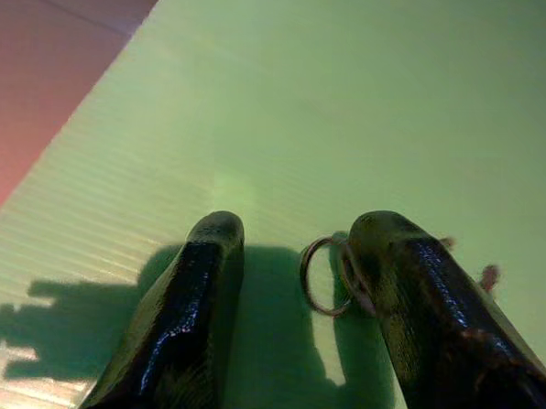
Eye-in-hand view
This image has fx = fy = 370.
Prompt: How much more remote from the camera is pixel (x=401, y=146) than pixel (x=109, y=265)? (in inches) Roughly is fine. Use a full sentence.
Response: Along the optical axis, pixel (x=401, y=146) is offset behind pixel (x=109, y=265) by 2 inches.

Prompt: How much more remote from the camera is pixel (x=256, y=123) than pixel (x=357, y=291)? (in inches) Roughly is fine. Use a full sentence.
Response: Along the optical axis, pixel (x=256, y=123) is offset behind pixel (x=357, y=291) by 1 inch.

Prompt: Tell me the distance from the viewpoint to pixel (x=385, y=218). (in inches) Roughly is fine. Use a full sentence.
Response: The camera sees pixel (x=385, y=218) at a depth of 4 inches.

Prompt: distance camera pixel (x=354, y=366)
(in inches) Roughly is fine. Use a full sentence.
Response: In camera coordinates, pixel (x=354, y=366) has a depth of 4 inches.

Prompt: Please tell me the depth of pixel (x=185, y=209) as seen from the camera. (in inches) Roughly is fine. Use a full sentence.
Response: The depth at pixel (x=185, y=209) is 4 inches.

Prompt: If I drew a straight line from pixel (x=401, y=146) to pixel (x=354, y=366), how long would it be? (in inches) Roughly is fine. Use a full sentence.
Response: Measured in 3D, the distance from pixel (x=401, y=146) to pixel (x=354, y=366) is 3 inches.

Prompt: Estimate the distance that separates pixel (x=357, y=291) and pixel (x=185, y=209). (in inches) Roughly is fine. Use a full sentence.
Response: The estimated distance from pixel (x=185, y=209) to pixel (x=357, y=291) is 2 inches.

